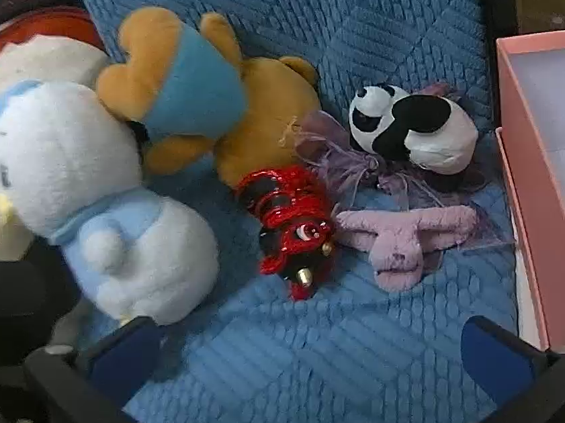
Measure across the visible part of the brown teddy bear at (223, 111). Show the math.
Actual size ≈ 14.9 cm
Opposite edges: (122, 63), (292, 144)
Size in pixels = sqrt((292 - 122)^2 + (144 - 63)^2) = 188 px
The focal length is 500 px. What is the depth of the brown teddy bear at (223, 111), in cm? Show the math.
Depth = focal length * actual size / size in pixels = 500 * 14.9 / 188 = 39.6 cm
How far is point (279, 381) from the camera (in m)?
0.313
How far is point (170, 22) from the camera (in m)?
0.361
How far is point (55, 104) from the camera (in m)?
0.339
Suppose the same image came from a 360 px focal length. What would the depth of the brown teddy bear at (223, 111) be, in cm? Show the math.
Depth = focal length * actual size / size in pixels = 360 * 14.9 / 188 = 28.5 cm
